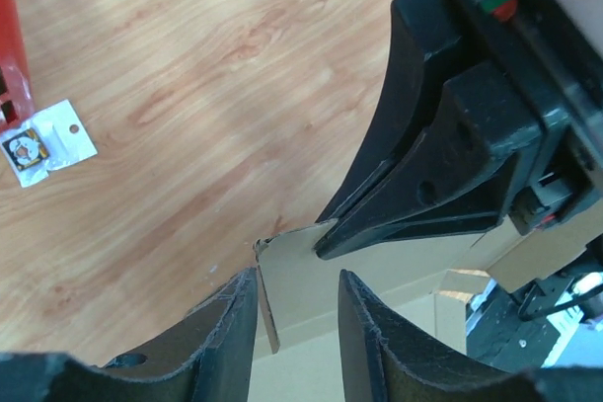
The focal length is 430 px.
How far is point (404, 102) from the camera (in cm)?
12.8
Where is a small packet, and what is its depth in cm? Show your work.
Pixel: (47, 144)
Edge pixels: (10, 164), (82, 124)
Span in the image = sqrt((82 - 10)**2 + (164 - 124)**2) = 82 px
True span ~ 6.3 cm
Depth = focal length * true span / span in the image = 430 * 6.3 / 82 = 33.0 cm
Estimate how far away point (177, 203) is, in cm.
38.5
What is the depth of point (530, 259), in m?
0.326
